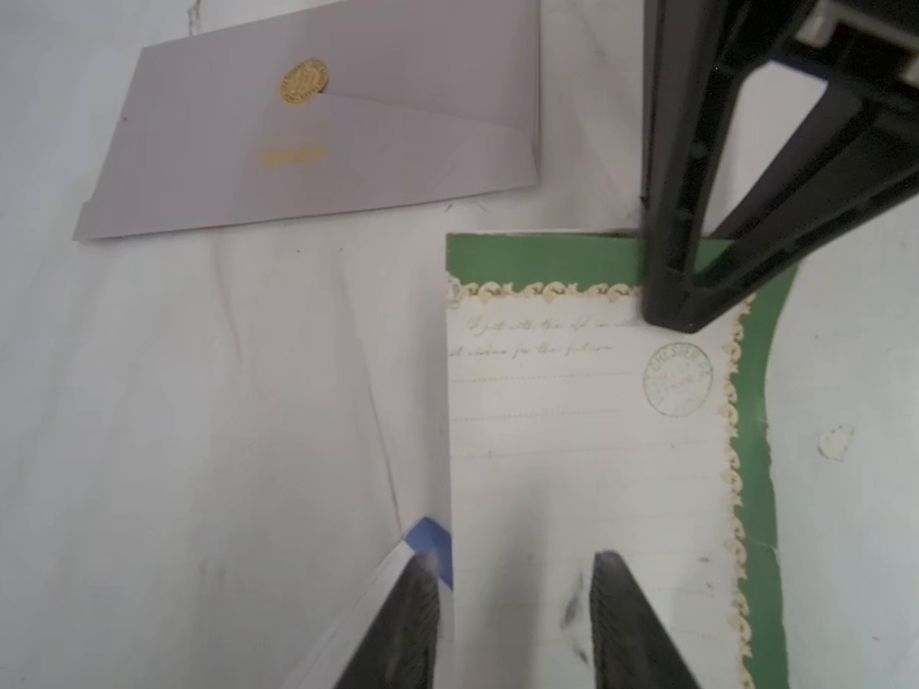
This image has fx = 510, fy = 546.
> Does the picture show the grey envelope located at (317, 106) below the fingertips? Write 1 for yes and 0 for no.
0
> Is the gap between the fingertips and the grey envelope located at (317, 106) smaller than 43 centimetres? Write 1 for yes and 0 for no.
1
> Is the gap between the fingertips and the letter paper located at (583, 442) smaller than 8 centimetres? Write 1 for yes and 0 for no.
1
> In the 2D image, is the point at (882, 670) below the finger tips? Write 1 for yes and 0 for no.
1
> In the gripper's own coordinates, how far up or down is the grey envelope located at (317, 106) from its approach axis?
up: 5.6 centimetres
